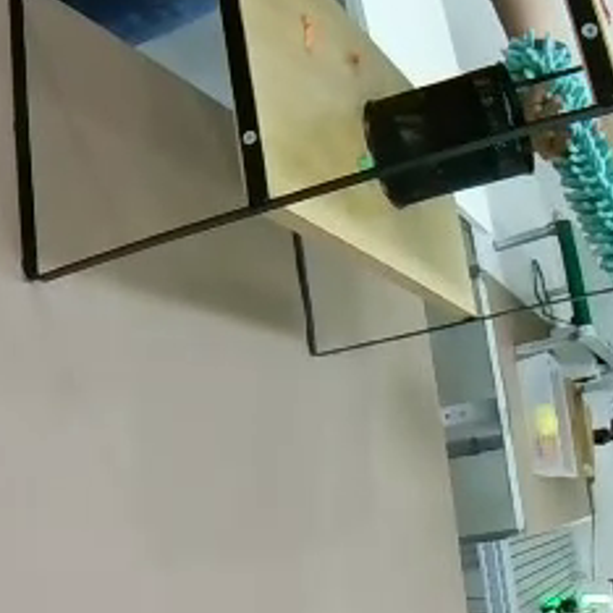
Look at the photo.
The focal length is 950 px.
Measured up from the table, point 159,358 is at 0.0 inches.
